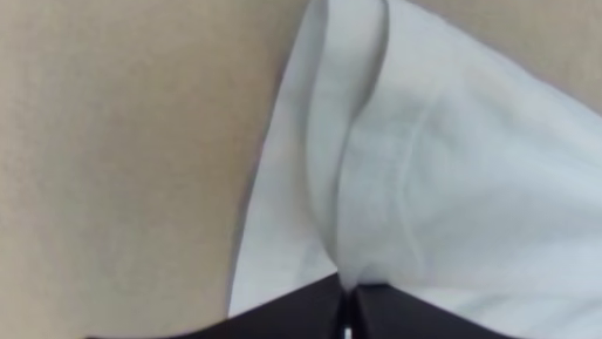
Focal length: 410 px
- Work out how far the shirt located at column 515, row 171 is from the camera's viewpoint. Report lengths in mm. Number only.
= 139
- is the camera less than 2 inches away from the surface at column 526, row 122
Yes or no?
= no
